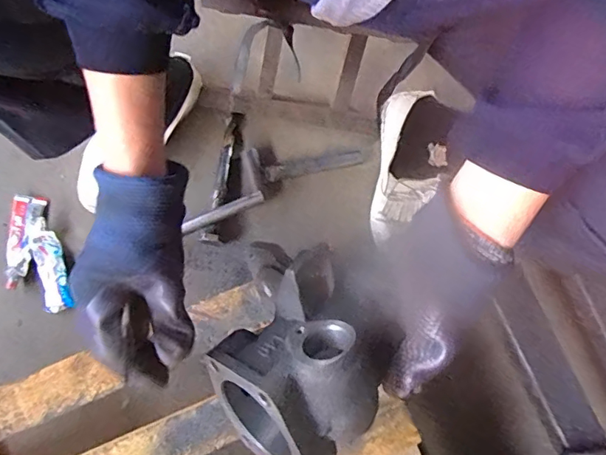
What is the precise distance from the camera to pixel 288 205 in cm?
70.2

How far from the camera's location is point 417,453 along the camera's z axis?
0.563 meters

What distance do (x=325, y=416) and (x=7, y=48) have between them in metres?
0.359

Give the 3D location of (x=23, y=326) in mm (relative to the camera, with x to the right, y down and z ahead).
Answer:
(-368, 130, 636)

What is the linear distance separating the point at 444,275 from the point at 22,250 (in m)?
0.551

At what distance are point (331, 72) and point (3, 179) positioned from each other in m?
0.482

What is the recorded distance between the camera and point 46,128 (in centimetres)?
46.0

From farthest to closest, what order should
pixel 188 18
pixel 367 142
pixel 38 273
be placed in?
pixel 367 142 → pixel 38 273 → pixel 188 18

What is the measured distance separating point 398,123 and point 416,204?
0.108 meters

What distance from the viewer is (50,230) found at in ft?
2.123

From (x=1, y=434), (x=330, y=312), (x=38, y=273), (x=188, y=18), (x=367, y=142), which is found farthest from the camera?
(x=367, y=142)

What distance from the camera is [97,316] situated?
1.022 ft

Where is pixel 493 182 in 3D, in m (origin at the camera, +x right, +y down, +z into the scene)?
(0.126, -0.030, 0.337)

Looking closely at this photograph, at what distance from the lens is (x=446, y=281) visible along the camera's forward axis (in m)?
0.344

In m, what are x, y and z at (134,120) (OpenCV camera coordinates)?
(-0.107, -0.068, 0.311)

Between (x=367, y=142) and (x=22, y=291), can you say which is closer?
(x=22, y=291)

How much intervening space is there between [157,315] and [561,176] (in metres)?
0.285

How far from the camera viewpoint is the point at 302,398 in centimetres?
31.8

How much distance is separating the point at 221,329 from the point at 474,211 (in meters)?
0.306

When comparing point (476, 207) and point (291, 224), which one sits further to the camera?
point (291, 224)

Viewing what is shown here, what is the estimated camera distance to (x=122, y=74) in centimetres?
30.3

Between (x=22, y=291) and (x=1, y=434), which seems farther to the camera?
(x=22, y=291)

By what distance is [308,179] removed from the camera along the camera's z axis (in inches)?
28.03
